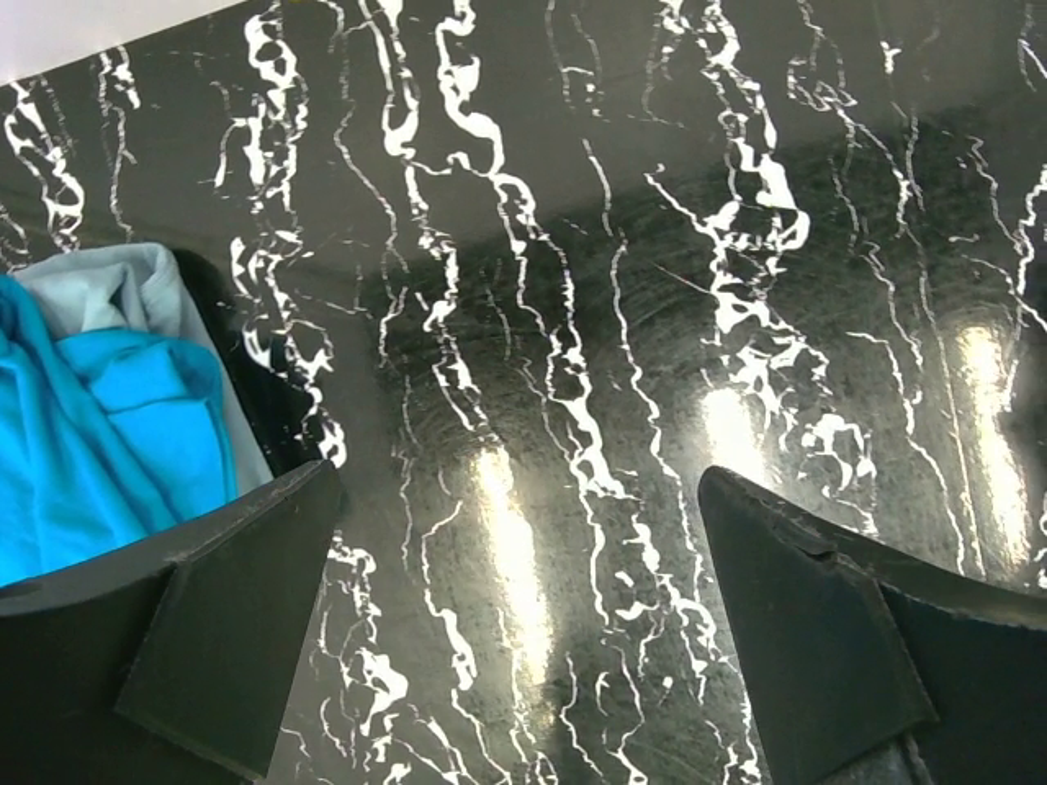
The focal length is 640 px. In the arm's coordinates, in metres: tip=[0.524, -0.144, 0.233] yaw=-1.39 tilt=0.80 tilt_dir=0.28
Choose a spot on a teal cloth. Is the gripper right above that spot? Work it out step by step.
Teal cloth: pixel (115, 440)
Going straight down, the gripper lands at: (559, 405)
Offset right in the picture ≈ -0.217 m
Offset up in the picture ≈ -0.015 m
Picture right, in the arm's axes = (cos(yaw), sin(yaw)) = (cos(-1.39), sin(-1.39)) = (0.180, -0.984)
Picture up, in the arm's axes = (-sin(yaw), cos(yaw)) = (0.984, 0.180)
Move = offset right × picture right + offset up × picture up = -0.217 × (0.180, -0.984) + (-0.015) × (0.984, 0.180) = (-0.054, 0.211) m
Target = tip + move = (0.524, -0.144) + (-0.054, 0.211) = (0.470, 0.067) m
Distance to move = √((-0.054)² + 0.211²) = 0.218 m
Lined up (within 0.02 m)? 0.218 ≥ 0.02, so no
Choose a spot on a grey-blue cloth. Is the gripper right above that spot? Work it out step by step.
Grey-blue cloth: pixel (125, 287)
Going straight down, the gripper lands at: (559, 405)
Offset right in the picture ≈ -0.233 m
Offset up in the picture ≈ 0.064 m
Picture right, in the arm's axes = (cos(yaw), sin(yaw)) = (cos(-1.39), sin(-1.39)) = (0.180, -0.984)
Picture up, in the arm's axes = (-sin(yaw), cos(yaw)) = (0.984, 0.180)
Move = offset right × picture right + offset up × picture up = -0.233 × (0.180, -0.984) + 0.064 × (0.984, 0.180) = (0.021, 0.241) m
Target = tip + move = (0.524, -0.144) + (0.021, 0.241) = (0.545, 0.097) m
Distance to move = √(0.021² + 0.241²) = 0.242 m
Lined up (within 0.02 m)? 0.242 ≥ 0.02, so no
